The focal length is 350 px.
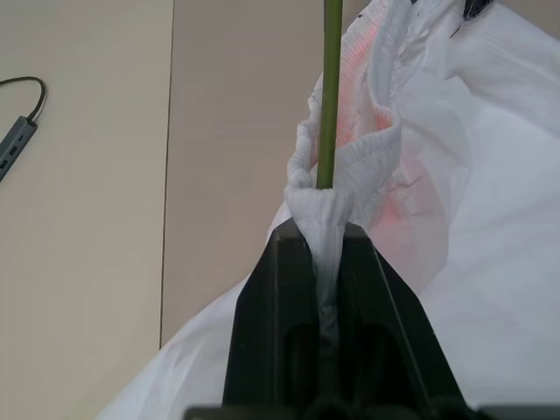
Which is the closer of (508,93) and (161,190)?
(508,93)

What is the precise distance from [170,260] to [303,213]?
0.691ft

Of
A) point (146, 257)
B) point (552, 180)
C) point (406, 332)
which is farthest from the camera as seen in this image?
point (146, 257)

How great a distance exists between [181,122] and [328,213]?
27.1 centimetres

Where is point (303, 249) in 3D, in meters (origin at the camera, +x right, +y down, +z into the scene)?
(0.005, 0.008, 0.070)

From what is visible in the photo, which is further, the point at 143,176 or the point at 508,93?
the point at 143,176

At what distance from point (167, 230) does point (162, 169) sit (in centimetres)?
6.5

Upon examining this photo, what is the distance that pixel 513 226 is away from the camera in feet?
0.653

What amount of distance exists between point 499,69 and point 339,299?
0.221m

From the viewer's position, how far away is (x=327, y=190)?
0.073m

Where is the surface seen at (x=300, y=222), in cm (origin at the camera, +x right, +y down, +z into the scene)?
(0.4, 0.3, 7.4)

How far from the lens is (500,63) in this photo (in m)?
0.215

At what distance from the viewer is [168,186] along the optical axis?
0.945ft

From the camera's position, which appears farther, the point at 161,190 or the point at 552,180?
the point at 161,190

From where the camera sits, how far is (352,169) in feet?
0.308

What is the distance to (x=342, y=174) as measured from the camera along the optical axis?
0.091 m

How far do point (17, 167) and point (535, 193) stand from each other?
497 millimetres

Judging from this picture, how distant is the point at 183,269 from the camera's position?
25.0 centimetres

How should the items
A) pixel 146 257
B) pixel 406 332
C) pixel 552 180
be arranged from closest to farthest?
pixel 406 332 < pixel 552 180 < pixel 146 257

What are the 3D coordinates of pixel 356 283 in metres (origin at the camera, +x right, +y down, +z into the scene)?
(0.014, 0.014, 0.065)

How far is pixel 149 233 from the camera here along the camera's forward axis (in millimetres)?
286

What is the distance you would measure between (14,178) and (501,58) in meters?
0.485

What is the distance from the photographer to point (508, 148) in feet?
0.688
